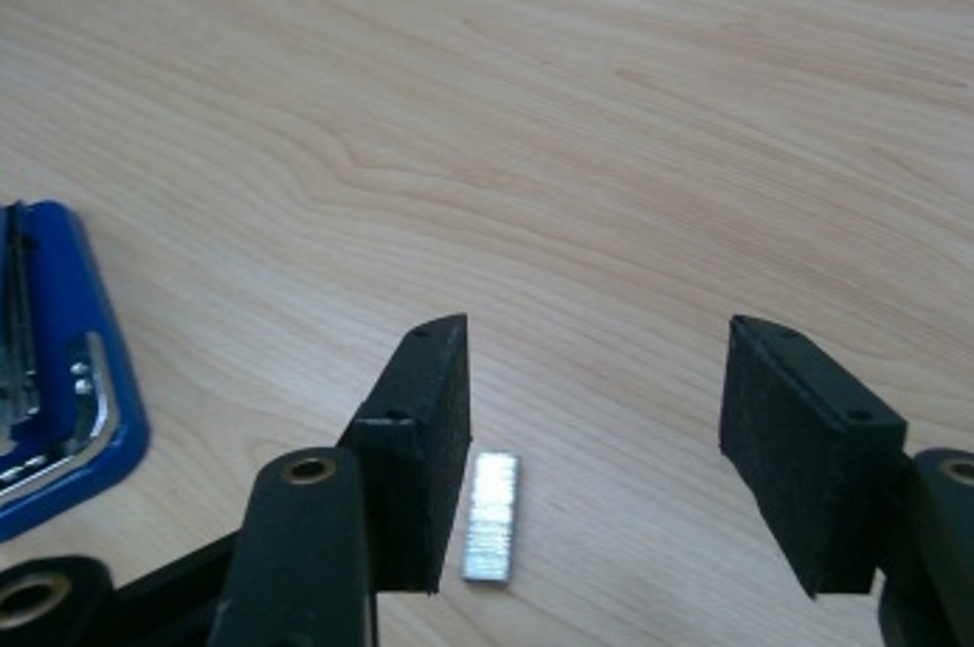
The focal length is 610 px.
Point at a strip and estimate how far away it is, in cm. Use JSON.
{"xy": [494, 519], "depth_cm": 17.1}
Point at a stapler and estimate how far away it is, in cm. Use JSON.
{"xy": [18, 395], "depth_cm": 18.3}
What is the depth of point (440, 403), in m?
0.080
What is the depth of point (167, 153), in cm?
27.5
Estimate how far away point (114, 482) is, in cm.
19.1
